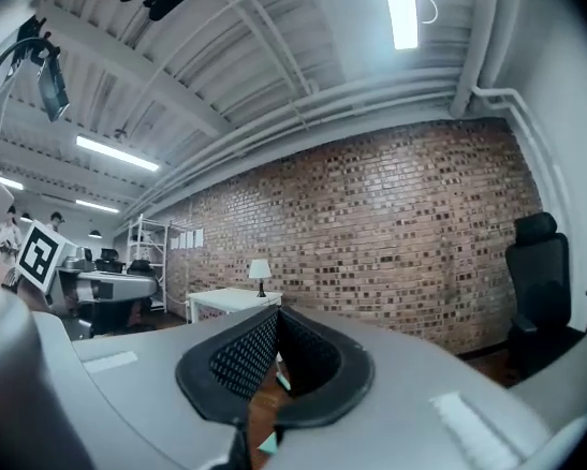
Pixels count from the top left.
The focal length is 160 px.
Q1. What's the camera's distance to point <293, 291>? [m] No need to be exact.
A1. 1.6m

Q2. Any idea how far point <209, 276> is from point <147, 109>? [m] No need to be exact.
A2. 2.5m

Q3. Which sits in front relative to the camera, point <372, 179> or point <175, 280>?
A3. Point <372, 179>

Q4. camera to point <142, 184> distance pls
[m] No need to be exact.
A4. 2.9m

